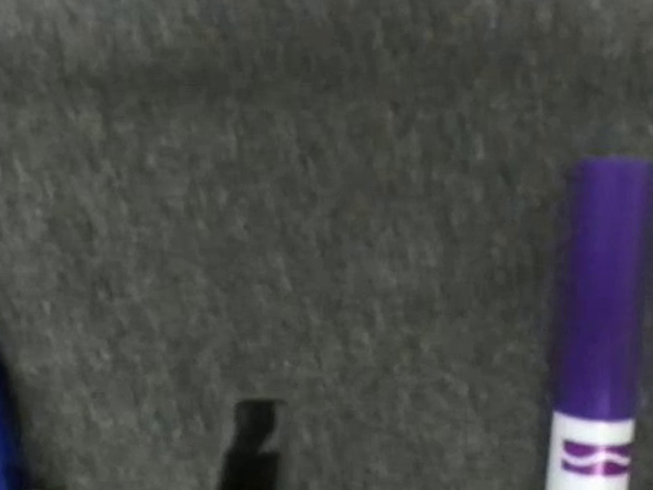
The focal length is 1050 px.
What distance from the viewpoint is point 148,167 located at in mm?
193

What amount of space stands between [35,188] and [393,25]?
71 mm

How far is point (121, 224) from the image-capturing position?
19.4 cm

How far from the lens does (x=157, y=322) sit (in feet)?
0.642

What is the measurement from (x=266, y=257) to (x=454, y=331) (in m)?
0.037

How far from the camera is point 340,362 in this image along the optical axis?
19.5 cm

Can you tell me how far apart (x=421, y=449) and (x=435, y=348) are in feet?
0.065

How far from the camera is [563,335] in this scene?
0.191 m

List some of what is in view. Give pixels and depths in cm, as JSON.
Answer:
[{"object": "purple marker", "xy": [606, 305], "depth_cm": 18.4}]

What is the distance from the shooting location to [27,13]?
0.626 feet

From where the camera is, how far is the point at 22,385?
0.650 ft

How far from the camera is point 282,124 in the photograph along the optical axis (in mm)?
191

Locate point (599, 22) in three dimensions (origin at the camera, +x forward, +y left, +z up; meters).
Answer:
(0.186, -0.047, 0.038)

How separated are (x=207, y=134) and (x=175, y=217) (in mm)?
16

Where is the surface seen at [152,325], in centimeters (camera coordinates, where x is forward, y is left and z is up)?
(19.6, 3.2, -1.5)
